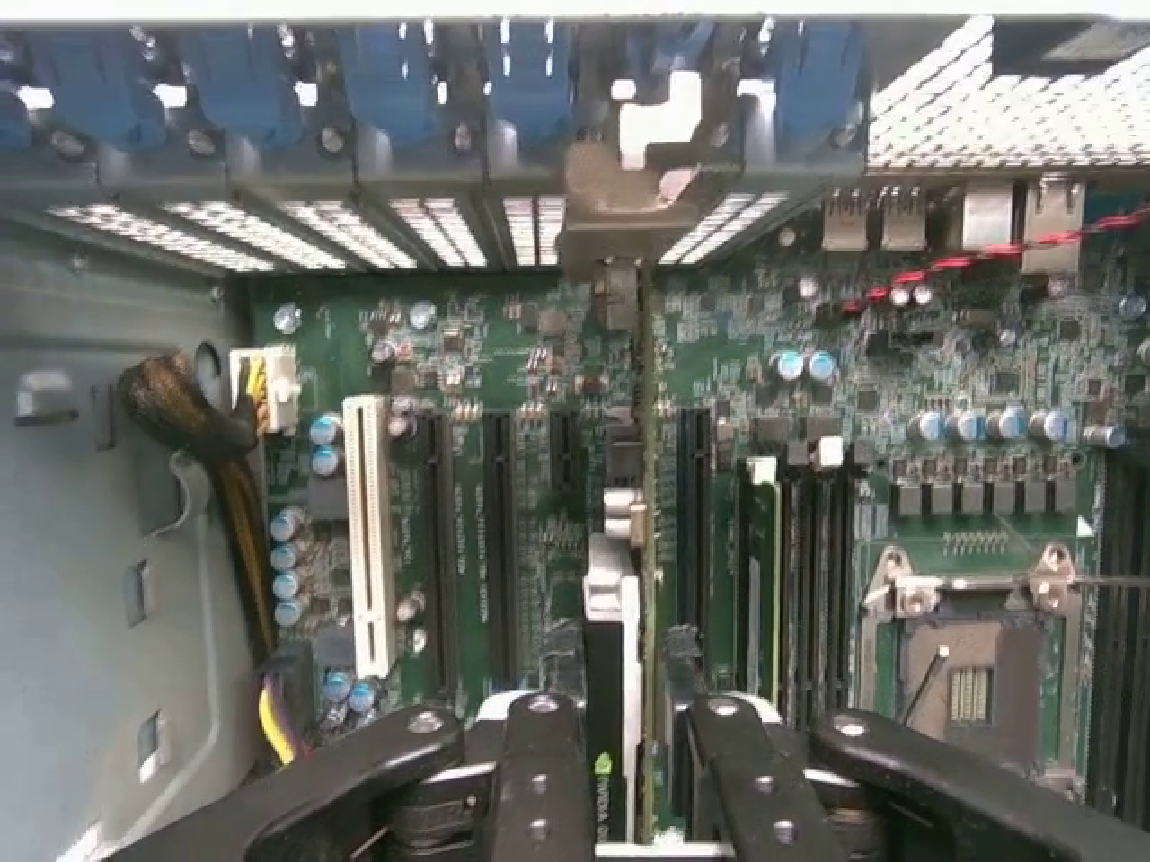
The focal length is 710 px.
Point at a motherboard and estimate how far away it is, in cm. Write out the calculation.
Location: (884, 448)
Opposite edges: (265, 466), (1101, 514)
Span in the image = sqrt((1101 - 265)^2 + (514 - 466)^2) = 837 px
Physical span: about 28.0 cm
Distance = focal length * physical span / span in the image = 710 * 28.0 / 837 = 23.8 cm
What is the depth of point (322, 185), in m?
0.116
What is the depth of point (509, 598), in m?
0.232
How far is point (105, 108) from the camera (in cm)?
10.0
